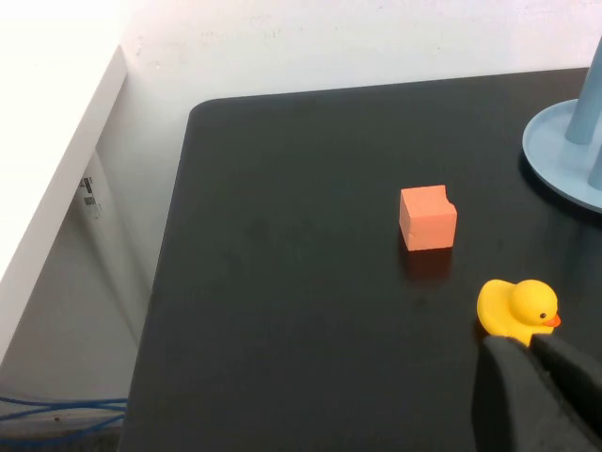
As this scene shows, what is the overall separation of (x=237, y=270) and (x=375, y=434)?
0.179 m

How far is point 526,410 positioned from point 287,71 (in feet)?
2.129

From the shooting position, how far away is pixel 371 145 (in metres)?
0.594

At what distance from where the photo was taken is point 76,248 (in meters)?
0.829

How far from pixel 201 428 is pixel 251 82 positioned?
46.1cm

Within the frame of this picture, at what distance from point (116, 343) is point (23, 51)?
499 mm

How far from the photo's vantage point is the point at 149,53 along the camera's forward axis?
2.226ft

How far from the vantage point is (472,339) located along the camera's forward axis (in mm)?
395

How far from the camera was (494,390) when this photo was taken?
0.331 ft

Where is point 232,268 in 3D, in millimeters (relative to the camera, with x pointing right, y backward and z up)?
(-57, -468, -31)

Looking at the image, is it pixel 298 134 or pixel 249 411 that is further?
pixel 298 134

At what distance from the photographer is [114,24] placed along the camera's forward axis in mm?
656

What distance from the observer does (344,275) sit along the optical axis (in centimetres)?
45.2

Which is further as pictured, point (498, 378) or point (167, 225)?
point (167, 225)

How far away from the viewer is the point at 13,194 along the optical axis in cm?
45.9

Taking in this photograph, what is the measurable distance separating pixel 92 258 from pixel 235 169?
37.1 centimetres

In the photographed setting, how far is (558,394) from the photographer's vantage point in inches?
3.57

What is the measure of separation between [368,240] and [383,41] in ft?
0.985

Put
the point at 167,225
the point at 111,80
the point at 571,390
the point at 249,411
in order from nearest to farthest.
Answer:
the point at 571,390
the point at 249,411
the point at 167,225
the point at 111,80

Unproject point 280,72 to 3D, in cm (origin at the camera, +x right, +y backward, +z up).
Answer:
(-2.7, -69.5, 19.3)

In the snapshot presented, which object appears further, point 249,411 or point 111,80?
point 111,80

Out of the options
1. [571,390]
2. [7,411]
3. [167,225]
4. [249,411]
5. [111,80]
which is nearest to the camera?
[571,390]

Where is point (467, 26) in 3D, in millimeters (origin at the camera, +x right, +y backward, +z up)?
(189, -662, 235)
